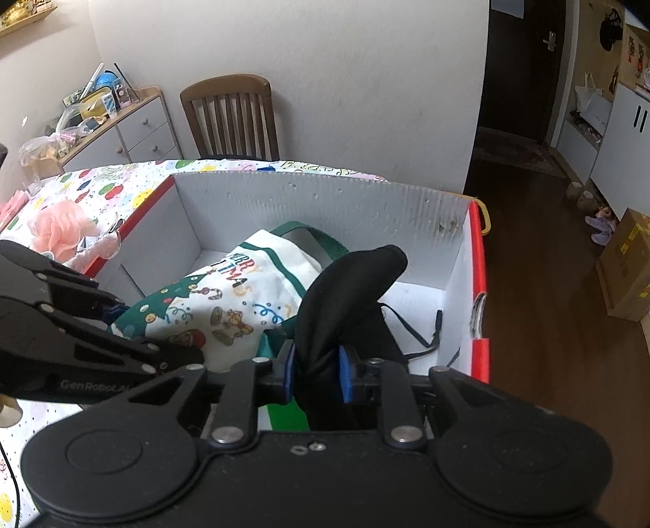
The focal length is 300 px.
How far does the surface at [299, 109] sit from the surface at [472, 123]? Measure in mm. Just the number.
653
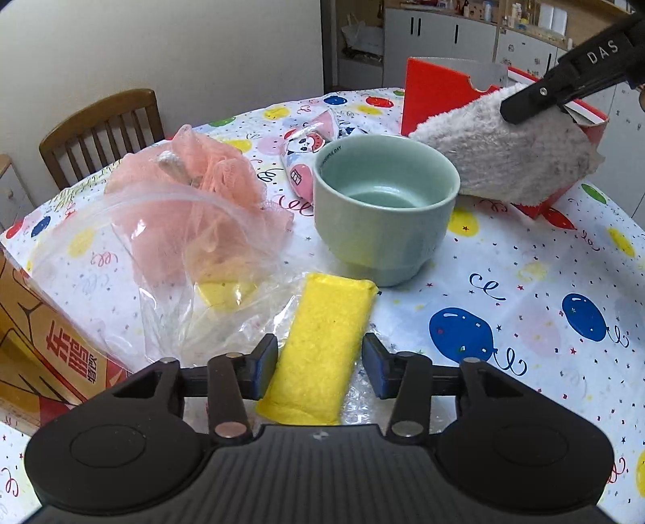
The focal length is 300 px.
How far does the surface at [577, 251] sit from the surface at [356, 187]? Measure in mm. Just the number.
232
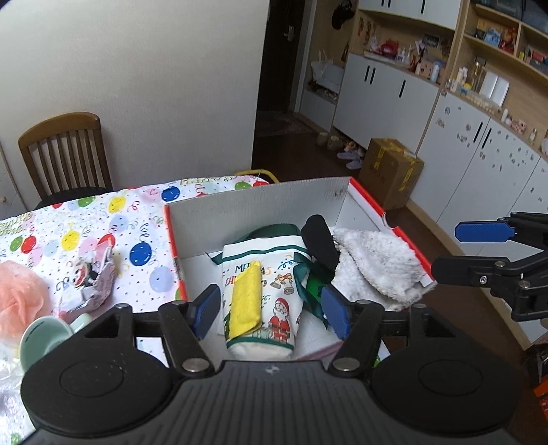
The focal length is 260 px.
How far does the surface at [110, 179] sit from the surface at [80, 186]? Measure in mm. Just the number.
167
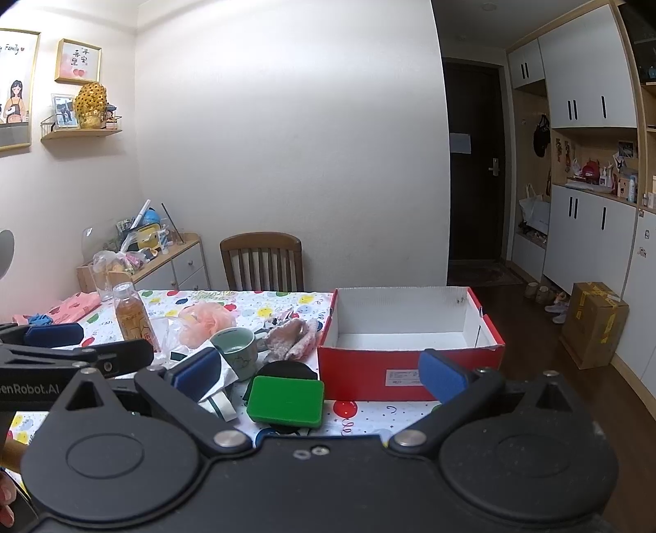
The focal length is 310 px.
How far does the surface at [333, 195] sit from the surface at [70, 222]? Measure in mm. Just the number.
1233
